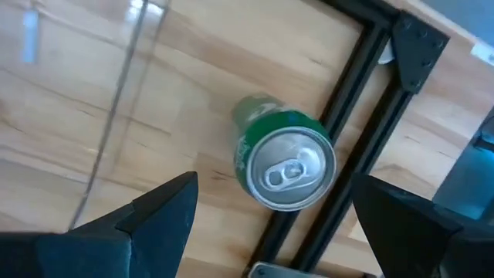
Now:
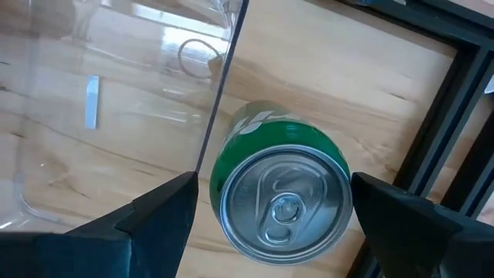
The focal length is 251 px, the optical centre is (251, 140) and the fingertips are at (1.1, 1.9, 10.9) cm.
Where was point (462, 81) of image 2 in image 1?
[363, 52]
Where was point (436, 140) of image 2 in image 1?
[339, 103]
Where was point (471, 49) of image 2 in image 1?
[369, 24]
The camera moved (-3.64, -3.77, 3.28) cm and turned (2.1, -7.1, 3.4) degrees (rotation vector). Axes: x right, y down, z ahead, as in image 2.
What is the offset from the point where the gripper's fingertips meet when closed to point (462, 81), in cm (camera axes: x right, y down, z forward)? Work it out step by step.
In image 1: (363, 52)
Lens distortion: small
With the camera's turn undone = (363, 52) rotated by (-2.1, 7.1, -3.4) degrees = (395, 49)
Shift in x = 395 - 462 = -67 px
Pixels from centre = 395 - 251 = 144 px
Depth = (focal length · move right - pixels from centre · move ahead) / shift = (251 · (-3.64) - 144 · 3.28) / (-67) = (-913.64 - 472.32) / (-67) = -1385.96 / (-67) = 20.7 cm
Right of the camera ≈ 17.7 cm
Down from the camera ≈ -5.0 cm
Offset = (right, down, depth) - fingertips = (17.7, -5.0, 20.7) - (1.1, 1.9, 10.9) = (16.6, -6.9, 9.8) cm
If I closed now, would that point be between the fingertips? no
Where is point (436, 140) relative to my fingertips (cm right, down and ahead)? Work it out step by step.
In image 1: (339, 103)
Lens distortion: small
With the camera's turn undone = (339, 103) rotated by (-2.1, 7.1, -3.4) degrees = (373, 104)
Shift in x = 373 - 436 = -63 px
Pixels from centre = 373 - 251 = 122 px
Depth = (focal length · move right - pixels from centre · move ahead) / shift = (251 · (-3.64) - 122 · 3.28) / (-63) = (-913.64 - 400.16) / (-63) = -1313.8 / (-63) = 20.9 cm
Right of the camera ≈ 15.6 cm
Down from the camera ≈ 0.0 cm
Offset = (right, down, depth) - fingertips = (15.6, 0.0, 20.9) - (1.1, 1.9, 10.9) = (14.5, -1.9, 10.0) cm
If I closed now, would that point be between the fingertips? no
